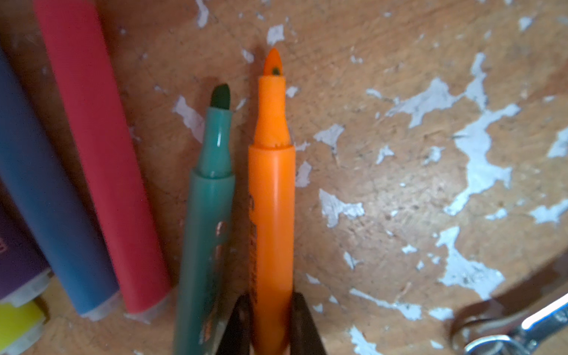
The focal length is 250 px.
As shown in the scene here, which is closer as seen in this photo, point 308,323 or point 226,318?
point 308,323

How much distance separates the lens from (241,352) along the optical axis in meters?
0.071

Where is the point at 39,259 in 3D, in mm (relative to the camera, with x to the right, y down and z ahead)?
(-93, 29, 90)

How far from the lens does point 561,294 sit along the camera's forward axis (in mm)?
95

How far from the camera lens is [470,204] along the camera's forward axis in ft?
0.305

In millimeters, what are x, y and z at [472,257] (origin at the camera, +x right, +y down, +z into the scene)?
(68, 27, 98)

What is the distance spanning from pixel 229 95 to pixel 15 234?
0.306 feet

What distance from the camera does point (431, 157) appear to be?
0.290 feet

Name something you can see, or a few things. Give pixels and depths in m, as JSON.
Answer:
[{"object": "uncapped green pen", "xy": [212, 221], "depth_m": 0.079}, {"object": "pink pen", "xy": [97, 145], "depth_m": 0.073}, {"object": "uncapped orange pen", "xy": [271, 202], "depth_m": 0.075}]

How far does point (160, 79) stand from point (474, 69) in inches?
3.97

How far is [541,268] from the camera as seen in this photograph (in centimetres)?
10.0

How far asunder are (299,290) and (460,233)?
6.1 centimetres

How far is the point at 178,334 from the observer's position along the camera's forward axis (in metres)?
0.091

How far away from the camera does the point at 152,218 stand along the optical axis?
0.089 m

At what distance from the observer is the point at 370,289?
101 mm

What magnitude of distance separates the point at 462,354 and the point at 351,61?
0.108 meters

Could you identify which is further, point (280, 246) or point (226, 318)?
point (226, 318)
